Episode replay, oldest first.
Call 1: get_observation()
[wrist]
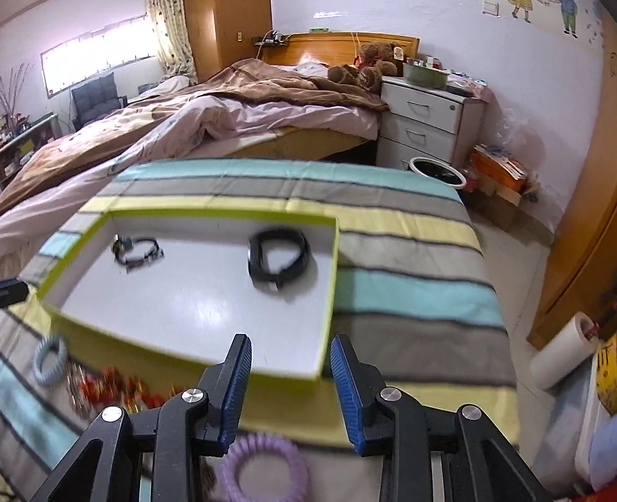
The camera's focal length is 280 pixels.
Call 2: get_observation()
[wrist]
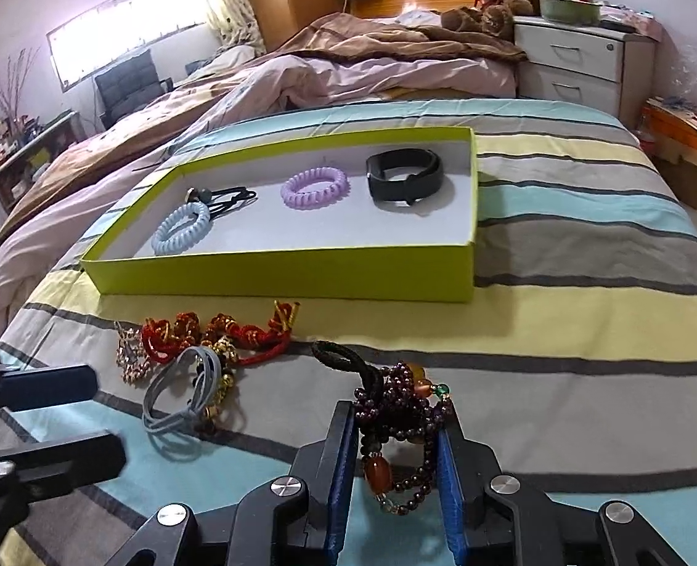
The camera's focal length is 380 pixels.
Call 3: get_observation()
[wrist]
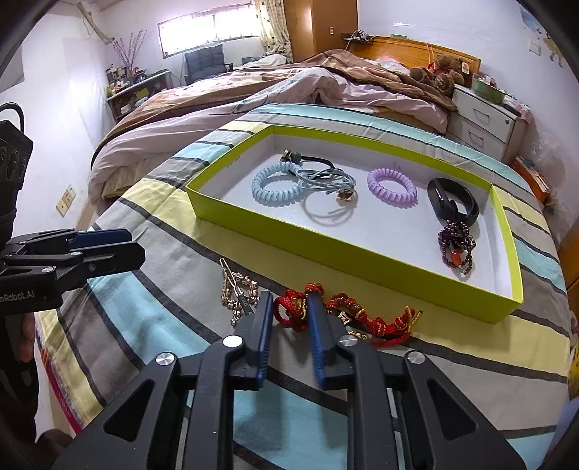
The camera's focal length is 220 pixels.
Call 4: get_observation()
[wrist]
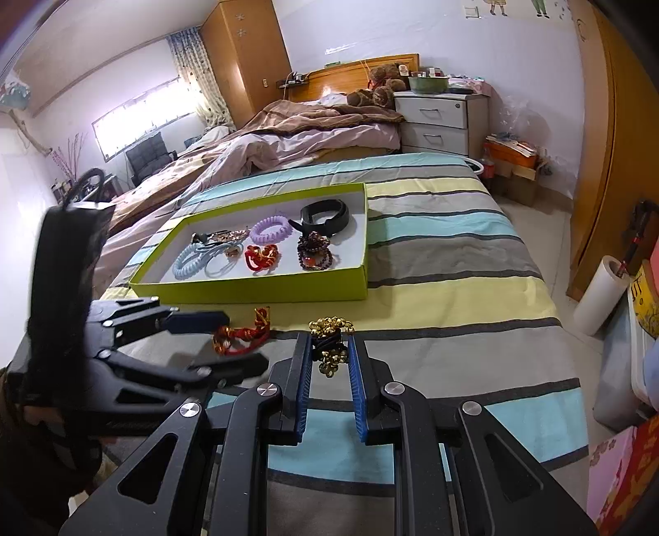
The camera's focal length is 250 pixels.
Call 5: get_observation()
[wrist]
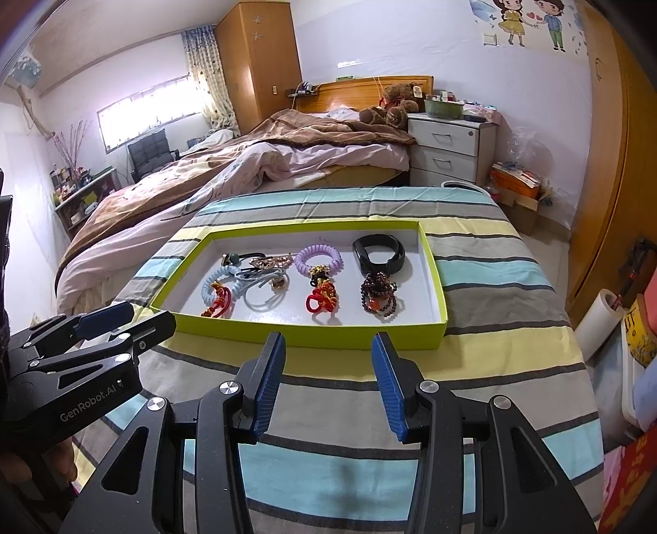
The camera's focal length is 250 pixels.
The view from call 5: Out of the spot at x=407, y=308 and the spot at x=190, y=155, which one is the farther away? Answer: The spot at x=190, y=155.
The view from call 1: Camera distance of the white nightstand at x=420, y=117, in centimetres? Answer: 102.7 centimeters.
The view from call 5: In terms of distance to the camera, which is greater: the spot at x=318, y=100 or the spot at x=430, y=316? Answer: The spot at x=318, y=100.
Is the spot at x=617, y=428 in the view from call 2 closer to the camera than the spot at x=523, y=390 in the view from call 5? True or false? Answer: True.
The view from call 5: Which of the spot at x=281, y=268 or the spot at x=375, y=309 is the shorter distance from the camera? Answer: The spot at x=375, y=309.
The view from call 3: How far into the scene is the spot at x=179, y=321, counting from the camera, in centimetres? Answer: 13.4 centimeters.
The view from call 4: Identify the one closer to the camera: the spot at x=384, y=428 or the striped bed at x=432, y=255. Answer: The spot at x=384, y=428.
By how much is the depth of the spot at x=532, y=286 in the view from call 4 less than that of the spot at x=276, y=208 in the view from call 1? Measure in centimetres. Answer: 15.9 centimeters.
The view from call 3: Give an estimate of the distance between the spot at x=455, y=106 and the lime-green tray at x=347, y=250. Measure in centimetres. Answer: 130.1 centimeters.
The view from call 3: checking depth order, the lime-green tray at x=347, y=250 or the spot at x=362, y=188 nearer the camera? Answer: The lime-green tray at x=347, y=250.
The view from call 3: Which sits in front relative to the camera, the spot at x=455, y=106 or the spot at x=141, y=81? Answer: The spot at x=455, y=106.
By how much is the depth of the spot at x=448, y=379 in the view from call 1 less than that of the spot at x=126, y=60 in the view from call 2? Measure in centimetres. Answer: 188.2 centimeters.
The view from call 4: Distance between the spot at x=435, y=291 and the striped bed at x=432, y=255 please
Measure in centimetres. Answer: 4.2 centimeters.
